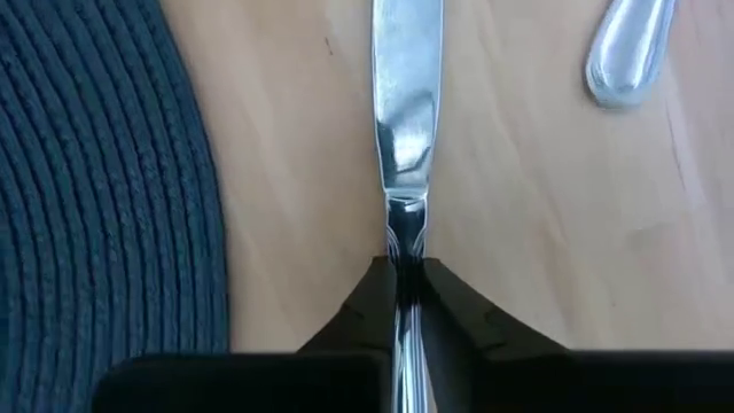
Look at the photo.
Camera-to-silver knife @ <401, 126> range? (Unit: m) approximately 0.103 metres
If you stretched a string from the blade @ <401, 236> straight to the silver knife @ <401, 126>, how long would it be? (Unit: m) approximately 0.031 metres
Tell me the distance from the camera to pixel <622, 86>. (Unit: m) approximately 0.104 metres
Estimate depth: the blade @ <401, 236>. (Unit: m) approximately 0.106 metres
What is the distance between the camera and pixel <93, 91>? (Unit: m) approximately 0.101 metres
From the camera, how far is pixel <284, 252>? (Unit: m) approximately 0.108 metres
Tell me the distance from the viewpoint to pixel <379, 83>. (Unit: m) approximately 0.102 metres
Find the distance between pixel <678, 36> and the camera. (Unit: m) approximately 0.104 metres
